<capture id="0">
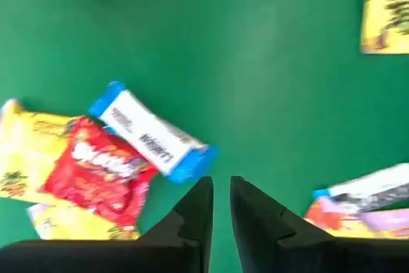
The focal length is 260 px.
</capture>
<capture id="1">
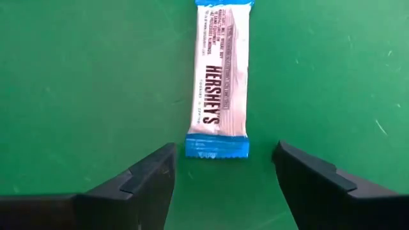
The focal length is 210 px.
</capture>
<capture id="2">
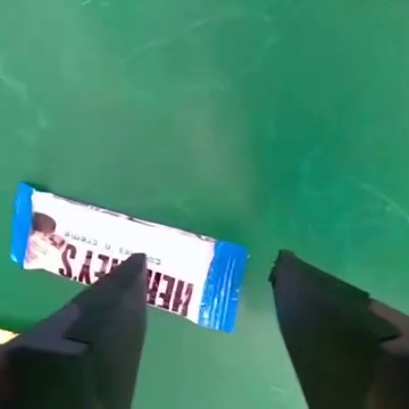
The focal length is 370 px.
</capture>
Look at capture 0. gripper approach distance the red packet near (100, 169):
0.097 metres
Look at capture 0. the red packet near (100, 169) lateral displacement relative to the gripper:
Left: 0.094 metres
